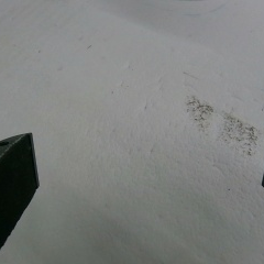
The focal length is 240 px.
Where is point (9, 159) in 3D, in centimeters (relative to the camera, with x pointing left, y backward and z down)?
(4.1, -7.8, 0.9)

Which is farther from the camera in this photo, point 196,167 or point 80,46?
point 80,46

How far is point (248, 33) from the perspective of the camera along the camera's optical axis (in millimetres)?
199

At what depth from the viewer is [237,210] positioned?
12.9cm

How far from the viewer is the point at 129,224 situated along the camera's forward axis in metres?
0.129

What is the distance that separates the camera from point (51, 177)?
0.145 metres

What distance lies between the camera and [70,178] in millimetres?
144

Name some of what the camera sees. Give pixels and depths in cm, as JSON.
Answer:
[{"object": "white mat", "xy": [122, 110], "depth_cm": 16.7}]

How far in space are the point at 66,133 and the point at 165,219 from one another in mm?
83

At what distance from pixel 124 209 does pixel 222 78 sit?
4.57 inches

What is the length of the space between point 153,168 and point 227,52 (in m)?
0.114

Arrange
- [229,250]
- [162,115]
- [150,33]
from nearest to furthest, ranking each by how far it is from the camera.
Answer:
[229,250] < [162,115] < [150,33]

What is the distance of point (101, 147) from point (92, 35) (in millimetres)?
112

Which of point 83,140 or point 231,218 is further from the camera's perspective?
point 83,140

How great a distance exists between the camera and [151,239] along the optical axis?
12.5 cm

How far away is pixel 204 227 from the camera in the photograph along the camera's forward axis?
126 mm

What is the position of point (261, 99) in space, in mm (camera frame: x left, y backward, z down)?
(-88, -165, -22)

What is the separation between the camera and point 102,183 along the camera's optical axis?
0.141 metres
